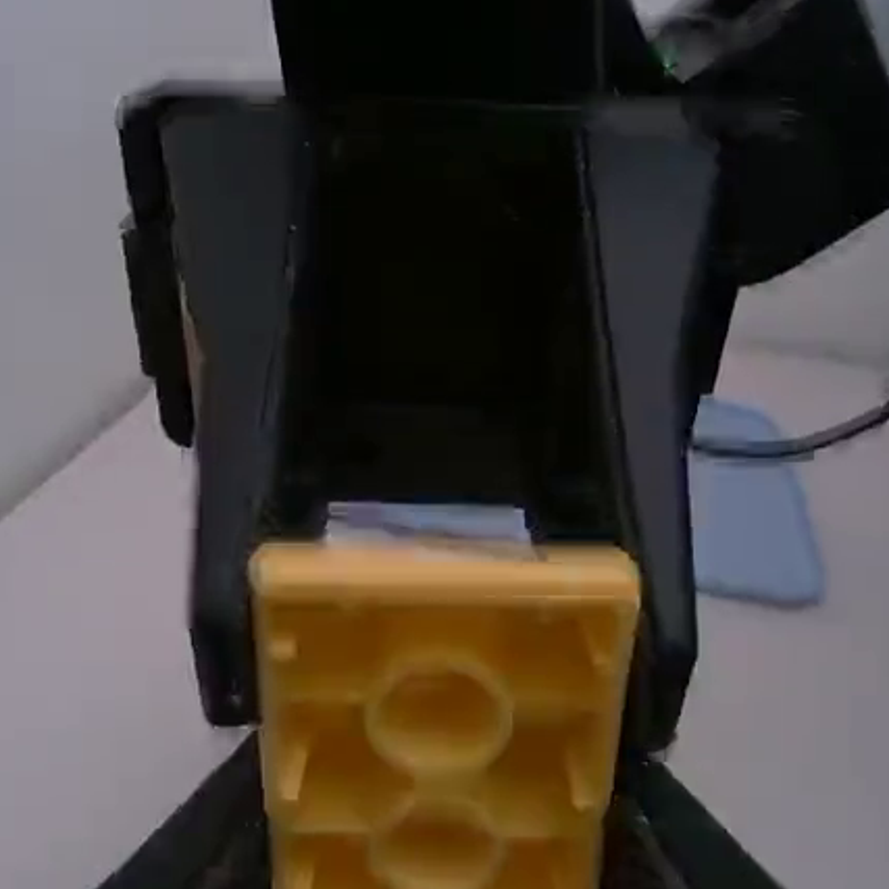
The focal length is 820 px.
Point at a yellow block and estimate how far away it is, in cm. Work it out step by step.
Position in the image: (442, 788)
Endpoints: (261, 751), (617, 751)
Apparent size = 617 − 261 = 356 px
Physical size ≈ 3.1 cm
Distance from the camera = focal length × physical size / apparent size = 820 × 3.1 / 356 = 7.1 cm
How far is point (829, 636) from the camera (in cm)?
50.8
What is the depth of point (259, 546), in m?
0.071
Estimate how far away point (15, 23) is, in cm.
50.7
